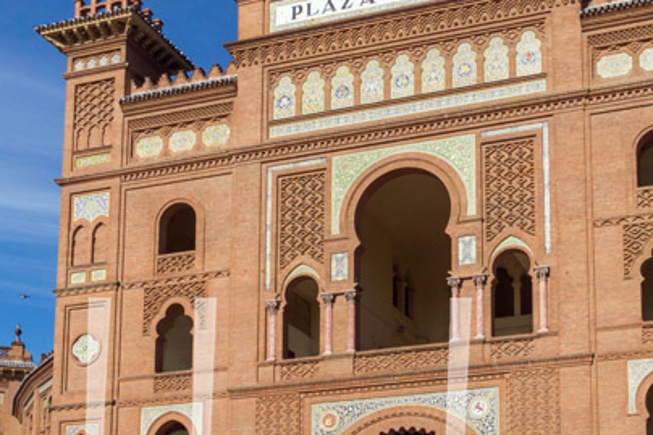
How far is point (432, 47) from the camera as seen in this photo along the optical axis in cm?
3785

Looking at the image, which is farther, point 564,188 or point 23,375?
point 23,375

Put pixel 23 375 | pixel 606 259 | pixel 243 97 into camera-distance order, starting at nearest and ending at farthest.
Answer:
pixel 606 259
pixel 243 97
pixel 23 375

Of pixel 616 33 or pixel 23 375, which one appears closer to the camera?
pixel 616 33

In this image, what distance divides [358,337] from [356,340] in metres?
0.32

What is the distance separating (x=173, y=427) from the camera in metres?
39.3

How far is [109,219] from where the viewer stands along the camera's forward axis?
4139cm

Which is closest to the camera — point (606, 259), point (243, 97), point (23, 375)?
point (606, 259)

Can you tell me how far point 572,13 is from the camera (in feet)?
118

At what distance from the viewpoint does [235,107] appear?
4034 cm

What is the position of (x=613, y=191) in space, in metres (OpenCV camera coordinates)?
(7.49, -0.69, 34.41)

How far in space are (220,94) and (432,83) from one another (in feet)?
22.5

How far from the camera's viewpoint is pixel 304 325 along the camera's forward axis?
41.6 meters

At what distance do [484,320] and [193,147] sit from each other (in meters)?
11.2

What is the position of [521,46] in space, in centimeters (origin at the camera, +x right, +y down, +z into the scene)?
(536, -473, 3664)

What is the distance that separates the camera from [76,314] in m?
41.1

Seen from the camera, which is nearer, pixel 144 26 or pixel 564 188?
pixel 564 188

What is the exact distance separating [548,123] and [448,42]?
158 inches

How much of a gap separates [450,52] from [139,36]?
1110 centimetres

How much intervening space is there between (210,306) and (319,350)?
3.43m

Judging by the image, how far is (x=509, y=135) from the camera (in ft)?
118

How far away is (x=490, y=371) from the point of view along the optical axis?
34.4 metres

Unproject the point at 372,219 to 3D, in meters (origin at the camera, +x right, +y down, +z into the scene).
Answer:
(1.40, 0.05, 40.63)
